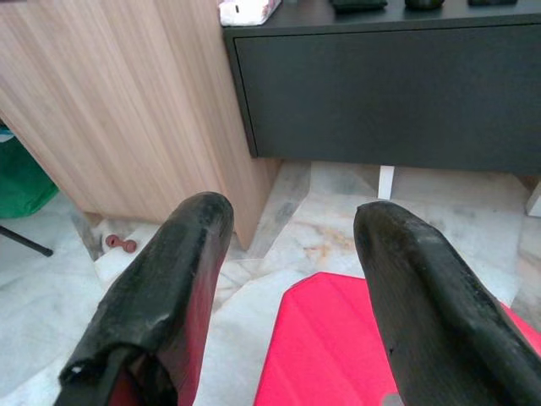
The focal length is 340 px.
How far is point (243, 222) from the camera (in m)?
0.939
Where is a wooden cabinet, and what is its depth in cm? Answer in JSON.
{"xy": [109, 109], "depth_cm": 72.5}
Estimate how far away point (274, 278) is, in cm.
91.8
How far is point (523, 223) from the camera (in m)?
0.915
